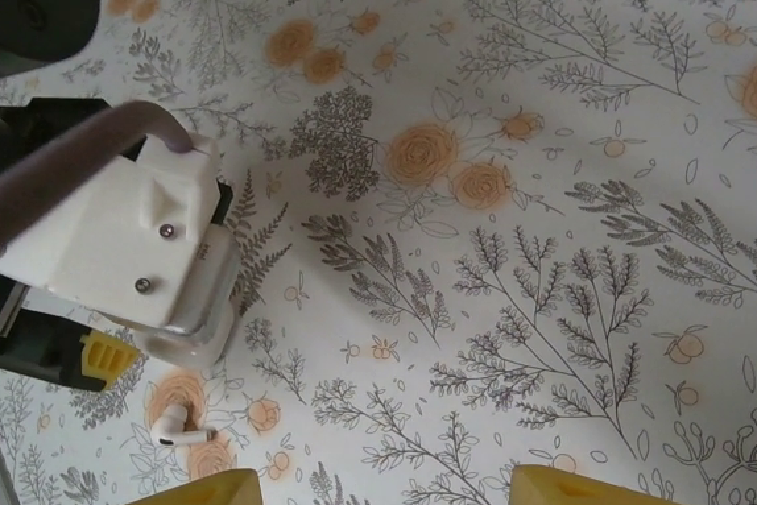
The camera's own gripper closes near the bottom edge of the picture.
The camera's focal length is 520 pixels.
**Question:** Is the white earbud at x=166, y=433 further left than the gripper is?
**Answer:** Yes

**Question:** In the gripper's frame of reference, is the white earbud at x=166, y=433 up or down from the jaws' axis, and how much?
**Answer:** Down: 10 cm

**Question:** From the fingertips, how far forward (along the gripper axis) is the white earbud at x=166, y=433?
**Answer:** 14 cm

